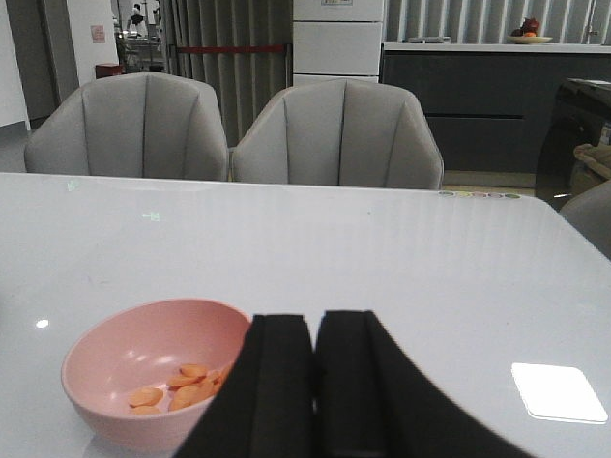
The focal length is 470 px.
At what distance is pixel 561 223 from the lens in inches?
28.88

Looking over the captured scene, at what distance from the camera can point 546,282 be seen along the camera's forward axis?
0.561 meters

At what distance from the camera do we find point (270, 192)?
0.852 meters

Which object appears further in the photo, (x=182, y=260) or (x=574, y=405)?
(x=182, y=260)

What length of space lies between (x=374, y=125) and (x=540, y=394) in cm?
83.1

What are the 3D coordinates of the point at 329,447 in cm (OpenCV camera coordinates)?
(0.4, 3.5, 7.7)

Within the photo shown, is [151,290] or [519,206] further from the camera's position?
[519,206]

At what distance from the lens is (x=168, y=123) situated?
118.8 centimetres

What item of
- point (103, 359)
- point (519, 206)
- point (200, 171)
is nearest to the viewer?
point (103, 359)

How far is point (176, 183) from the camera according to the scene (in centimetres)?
90.0

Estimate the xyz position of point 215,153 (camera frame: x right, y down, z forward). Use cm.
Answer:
(-21.0, -17.6, 110.2)

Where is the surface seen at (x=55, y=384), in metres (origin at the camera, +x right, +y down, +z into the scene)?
(-0.202, 0.125, 0.390)

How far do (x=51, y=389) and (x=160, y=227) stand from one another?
0.343 m

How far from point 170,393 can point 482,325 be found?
301 millimetres

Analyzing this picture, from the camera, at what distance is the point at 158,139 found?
3.955ft

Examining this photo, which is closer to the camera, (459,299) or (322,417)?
(322,417)

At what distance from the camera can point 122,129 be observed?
3.962ft

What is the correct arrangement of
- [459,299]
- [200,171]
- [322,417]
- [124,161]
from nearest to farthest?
1. [322,417]
2. [459,299]
3. [200,171]
4. [124,161]

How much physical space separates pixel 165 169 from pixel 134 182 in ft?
1.024

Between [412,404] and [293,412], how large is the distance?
2.0cm

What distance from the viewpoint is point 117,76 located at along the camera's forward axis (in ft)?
3.967

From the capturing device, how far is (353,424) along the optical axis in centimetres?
8.1

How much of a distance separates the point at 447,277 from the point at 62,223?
21.67 inches
